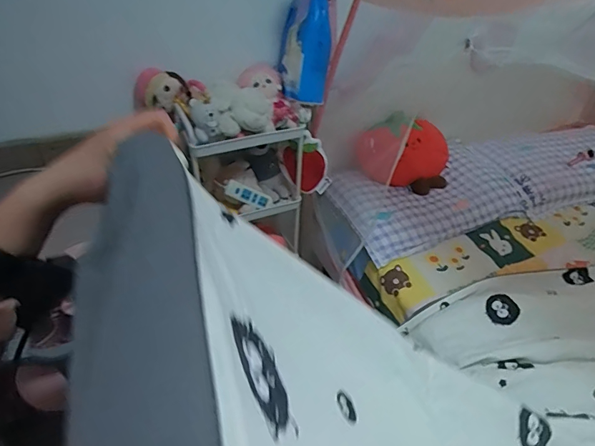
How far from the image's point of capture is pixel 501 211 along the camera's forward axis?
152.4cm

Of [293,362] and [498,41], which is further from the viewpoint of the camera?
[498,41]

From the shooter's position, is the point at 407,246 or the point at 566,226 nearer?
the point at 407,246

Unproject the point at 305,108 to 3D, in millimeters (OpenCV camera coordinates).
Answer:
(25, -348, 1281)

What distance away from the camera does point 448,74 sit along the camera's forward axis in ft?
4.980

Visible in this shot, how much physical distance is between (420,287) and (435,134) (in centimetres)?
63.8

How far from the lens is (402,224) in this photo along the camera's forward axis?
1.401m

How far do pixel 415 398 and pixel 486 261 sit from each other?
894 mm

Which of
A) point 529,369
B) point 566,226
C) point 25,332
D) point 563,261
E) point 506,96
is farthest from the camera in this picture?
point 506,96

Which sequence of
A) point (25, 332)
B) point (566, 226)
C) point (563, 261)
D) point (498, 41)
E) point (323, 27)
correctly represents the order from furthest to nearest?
point (566, 226), point (563, 261), point (323, 27), point (498, 41), point (25, 332)

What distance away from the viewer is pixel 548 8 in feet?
2.475

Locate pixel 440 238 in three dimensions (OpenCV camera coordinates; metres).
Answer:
(0.477, 0.051, 1.407)

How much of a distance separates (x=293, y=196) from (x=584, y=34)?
93.5cm

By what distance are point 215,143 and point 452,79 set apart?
0.932 m

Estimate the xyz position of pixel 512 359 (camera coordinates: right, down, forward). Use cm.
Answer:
(53.2, 33.9, 104.7)

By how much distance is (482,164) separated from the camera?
1.653 metres

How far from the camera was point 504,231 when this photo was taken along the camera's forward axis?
1.471 metres

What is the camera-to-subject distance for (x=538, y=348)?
3.504 ft

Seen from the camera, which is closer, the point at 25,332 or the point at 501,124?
the point at 25,332

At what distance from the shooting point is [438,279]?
4.153 feet

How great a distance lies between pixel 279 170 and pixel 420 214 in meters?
0.509

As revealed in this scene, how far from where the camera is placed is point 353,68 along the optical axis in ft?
4.152

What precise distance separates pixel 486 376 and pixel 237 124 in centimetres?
89.2
